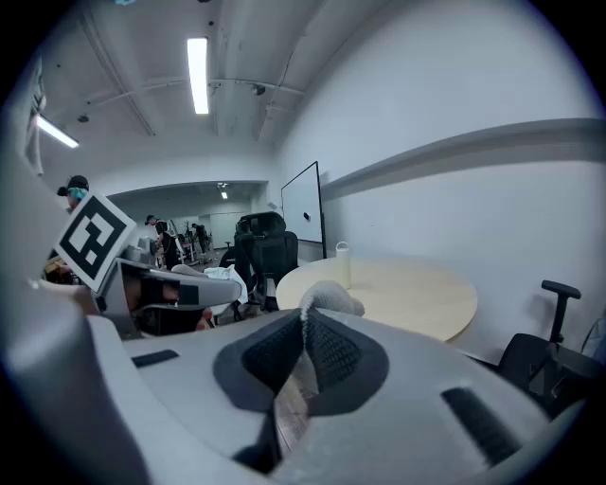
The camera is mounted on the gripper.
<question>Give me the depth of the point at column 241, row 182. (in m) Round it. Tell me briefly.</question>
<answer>Depth: 3.1 m.</answer>
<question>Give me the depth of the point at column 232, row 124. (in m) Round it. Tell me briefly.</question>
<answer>Depth: 2.5 m.</answer>
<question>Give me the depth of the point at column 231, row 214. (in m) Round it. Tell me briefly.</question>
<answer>Depth: 4.9 m.</answer>
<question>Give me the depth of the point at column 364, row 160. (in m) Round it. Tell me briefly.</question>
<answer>Depth: 1.0 m.</answer>
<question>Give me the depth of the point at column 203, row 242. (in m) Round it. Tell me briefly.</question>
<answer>Depth: 4.6 m.</answer>
